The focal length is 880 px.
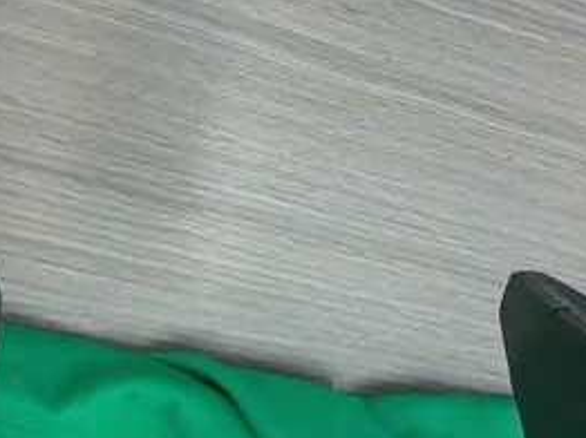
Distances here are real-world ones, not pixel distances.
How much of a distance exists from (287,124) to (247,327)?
0.249 feet

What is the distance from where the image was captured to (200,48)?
306mm

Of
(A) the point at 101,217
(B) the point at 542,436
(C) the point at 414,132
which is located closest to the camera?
(B) the point at 542,436

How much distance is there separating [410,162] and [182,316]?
0.340 feet

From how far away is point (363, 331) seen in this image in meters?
0.34

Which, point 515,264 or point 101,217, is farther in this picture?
point 515,264

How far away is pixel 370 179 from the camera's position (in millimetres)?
332

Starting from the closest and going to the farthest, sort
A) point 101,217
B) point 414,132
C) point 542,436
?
point 542,436 < point 101,217 < point 414,132

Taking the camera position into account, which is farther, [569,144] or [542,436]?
[569,144]

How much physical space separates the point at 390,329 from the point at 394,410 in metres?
0.03

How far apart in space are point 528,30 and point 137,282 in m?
0.18

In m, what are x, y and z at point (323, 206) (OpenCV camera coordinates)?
(0.011, -0.005, 0.328)

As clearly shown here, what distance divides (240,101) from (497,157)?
0.11 m

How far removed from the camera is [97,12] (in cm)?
29.3

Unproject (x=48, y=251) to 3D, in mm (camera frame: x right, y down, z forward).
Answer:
(-84, 11, 299)

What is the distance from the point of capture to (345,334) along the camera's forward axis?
1.109ft

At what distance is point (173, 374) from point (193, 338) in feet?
0.08

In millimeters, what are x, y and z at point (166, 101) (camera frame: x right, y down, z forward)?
(-44, -41, 304)

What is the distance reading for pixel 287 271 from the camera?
12.87 inches

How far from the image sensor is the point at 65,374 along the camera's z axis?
0.29 meters

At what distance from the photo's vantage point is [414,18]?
0.33m

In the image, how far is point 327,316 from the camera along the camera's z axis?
1.098 feet

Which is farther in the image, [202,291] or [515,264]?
[515,264]
